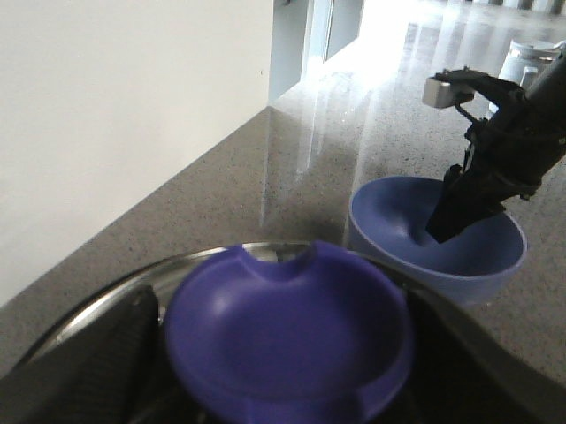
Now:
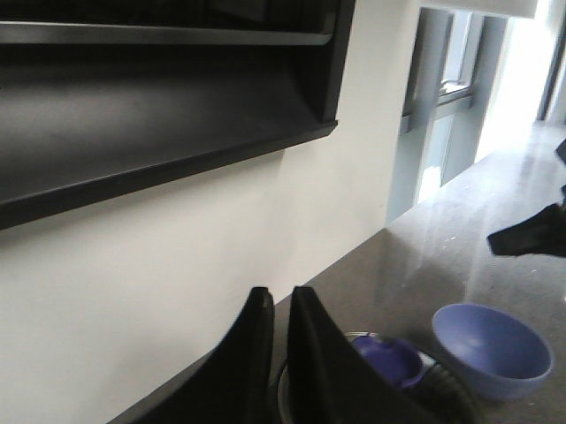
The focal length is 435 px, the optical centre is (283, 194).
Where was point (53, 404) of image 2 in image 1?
out of view
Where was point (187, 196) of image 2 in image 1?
out of view
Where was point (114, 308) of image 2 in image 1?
out of view
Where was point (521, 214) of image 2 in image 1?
[420, 78]
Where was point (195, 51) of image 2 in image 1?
out of view
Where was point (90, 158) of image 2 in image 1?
out of view
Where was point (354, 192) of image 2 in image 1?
[216, 44]
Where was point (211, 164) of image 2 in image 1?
out of view
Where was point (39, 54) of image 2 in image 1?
out of view
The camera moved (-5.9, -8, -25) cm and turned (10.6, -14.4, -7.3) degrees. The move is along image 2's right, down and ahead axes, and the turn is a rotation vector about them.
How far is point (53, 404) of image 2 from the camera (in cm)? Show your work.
In image 1: out of view, so can't triangulate
Estimated depth ≈ 42.8 cm
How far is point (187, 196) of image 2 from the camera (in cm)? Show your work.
In image 1: out of view, so can't triangulate
Estimated depth ≈ 49.4 cm
